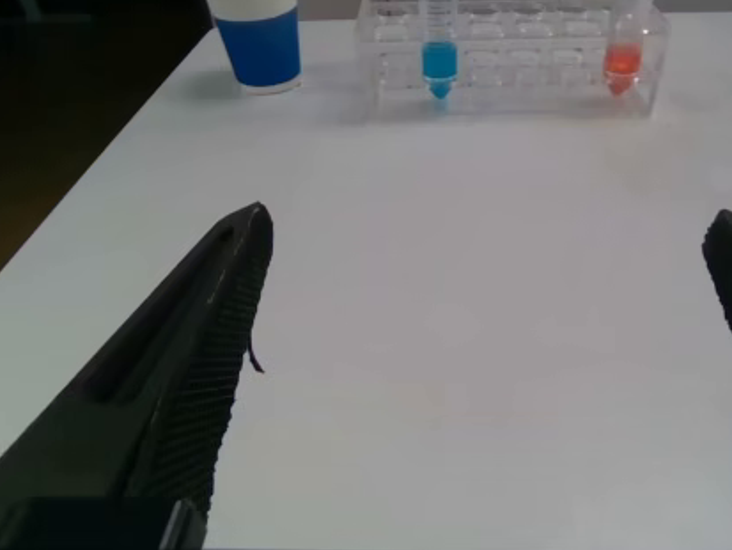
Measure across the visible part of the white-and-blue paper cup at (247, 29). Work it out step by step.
Actual size ≈ 6.5 cm
Edge pixels: (218, 31), (296, 28)
Size in the image = √((296 - 218)² + (31 - 28)²) = 78 px
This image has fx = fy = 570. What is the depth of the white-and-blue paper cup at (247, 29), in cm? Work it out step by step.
Depth = focal length · actual size / size in the image = 570 · 6.5 / 78 = 47.5 cm
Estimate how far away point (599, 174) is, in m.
0.403
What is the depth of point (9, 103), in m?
2.258
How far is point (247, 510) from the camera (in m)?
0.229
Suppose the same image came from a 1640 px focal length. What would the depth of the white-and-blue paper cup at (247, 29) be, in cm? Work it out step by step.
Depth = focal length · actual size / size in the image = 1640 · 6.5 / 78 = 136.7 cm
